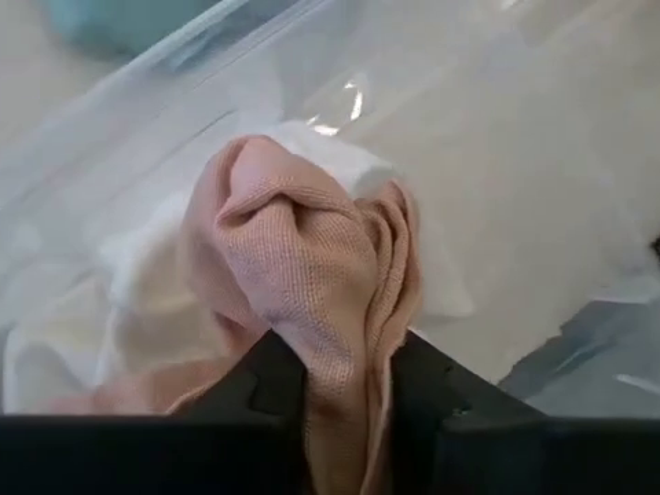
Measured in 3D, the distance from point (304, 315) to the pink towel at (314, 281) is 0.6 centimetres.
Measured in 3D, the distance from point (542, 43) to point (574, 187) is 10.2 centimetres.
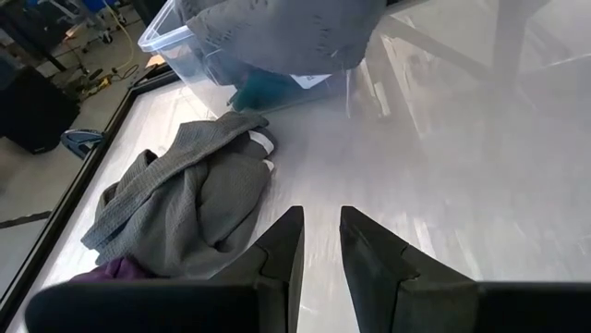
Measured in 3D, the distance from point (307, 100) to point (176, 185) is 20.4 centimetres.
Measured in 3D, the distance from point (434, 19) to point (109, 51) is 488.4 centimetres.
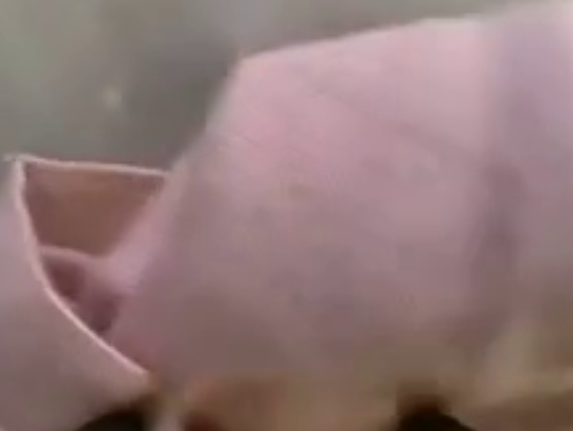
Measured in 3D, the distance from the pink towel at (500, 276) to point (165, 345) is 3.5 centimetres.
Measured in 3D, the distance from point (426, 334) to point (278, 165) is 2.3 centimetres.
